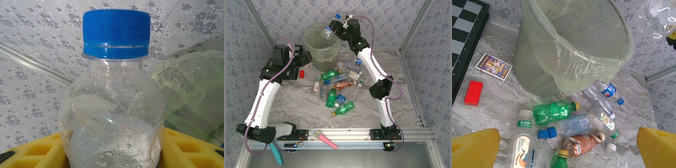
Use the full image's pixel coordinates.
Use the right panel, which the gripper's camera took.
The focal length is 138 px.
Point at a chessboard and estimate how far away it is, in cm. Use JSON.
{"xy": [466, 31], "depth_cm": 39.3}
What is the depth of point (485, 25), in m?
0.473
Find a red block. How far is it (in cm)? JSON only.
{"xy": [473, 92], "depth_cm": 35.3}
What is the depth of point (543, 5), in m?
0.374
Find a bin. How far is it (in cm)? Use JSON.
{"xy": [592, 59], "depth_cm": 22.7}
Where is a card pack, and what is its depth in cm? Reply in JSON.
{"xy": [493, 66], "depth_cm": 41.7}
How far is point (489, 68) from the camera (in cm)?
41.0
